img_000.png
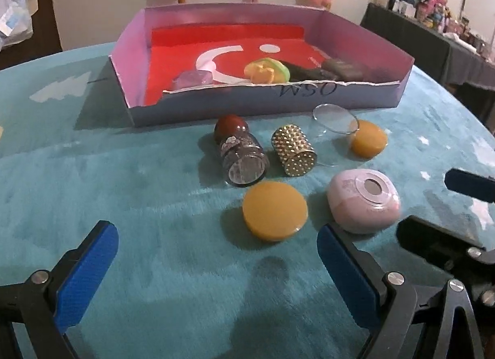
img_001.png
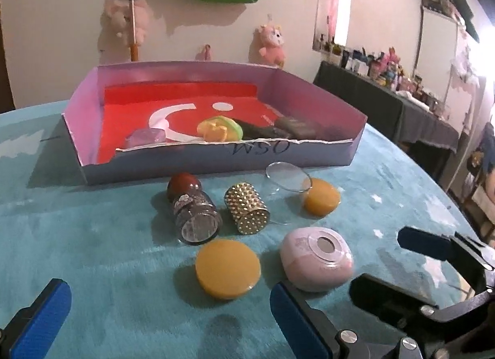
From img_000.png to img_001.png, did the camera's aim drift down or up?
up
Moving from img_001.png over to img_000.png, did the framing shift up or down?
down
